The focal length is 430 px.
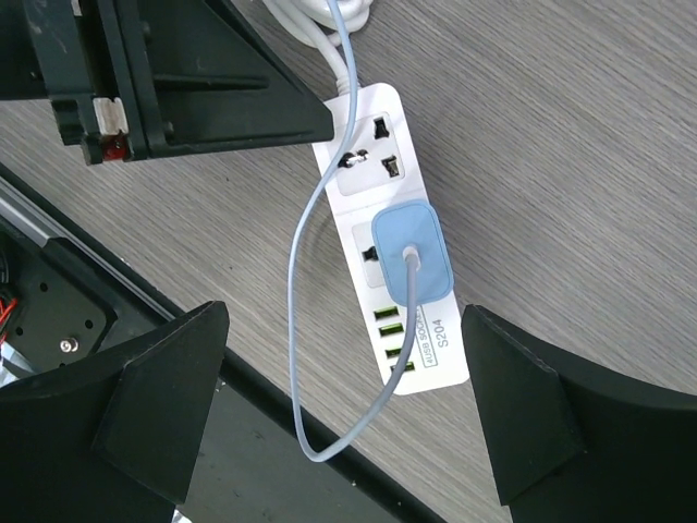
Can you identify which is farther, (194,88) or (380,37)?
(380,37)

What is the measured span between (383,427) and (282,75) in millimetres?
208

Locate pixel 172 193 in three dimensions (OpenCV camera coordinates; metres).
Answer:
(-0.111, -0.042, 0.266)

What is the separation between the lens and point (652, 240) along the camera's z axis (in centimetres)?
22.2

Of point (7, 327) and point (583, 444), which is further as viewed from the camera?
point (7, 327)

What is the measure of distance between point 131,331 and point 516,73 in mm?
283

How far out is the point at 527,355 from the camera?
0.312 ft

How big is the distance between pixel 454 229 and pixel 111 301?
8.94 inches

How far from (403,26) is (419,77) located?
2.8 cm

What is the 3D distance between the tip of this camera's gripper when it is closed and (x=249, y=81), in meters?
0.093

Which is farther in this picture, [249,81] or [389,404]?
[389,404]

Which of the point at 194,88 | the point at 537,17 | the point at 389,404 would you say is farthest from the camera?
the point at 389,404

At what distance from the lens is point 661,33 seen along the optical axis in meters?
0.207

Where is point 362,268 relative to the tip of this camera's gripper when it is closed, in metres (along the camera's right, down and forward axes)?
(0.009, -0.014, 0.072)

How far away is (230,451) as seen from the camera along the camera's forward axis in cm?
28.7

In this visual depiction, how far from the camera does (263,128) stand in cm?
16.6

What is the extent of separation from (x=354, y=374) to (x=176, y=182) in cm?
16.2

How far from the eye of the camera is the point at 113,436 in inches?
3.13

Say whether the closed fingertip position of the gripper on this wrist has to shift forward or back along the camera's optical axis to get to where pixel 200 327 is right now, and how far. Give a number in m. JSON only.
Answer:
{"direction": "back", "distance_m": 0.025}

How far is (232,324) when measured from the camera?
27.3 cm

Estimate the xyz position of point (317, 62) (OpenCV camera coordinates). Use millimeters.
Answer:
(-18, -111, 238)

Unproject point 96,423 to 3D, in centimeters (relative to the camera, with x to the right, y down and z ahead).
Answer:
(-4.5, 2.8, 7.4)

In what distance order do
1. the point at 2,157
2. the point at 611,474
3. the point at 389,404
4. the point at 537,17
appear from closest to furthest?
1. the point at 611,474
2. the point at 537,17
3. the point at 389,404
4. the point at 2,157

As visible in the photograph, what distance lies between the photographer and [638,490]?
0.062 meters

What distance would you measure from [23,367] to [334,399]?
8.88 inches

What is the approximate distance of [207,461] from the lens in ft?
0.956

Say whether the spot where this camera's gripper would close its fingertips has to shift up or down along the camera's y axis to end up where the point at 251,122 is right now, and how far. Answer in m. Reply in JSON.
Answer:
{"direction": "up", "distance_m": 0.071}
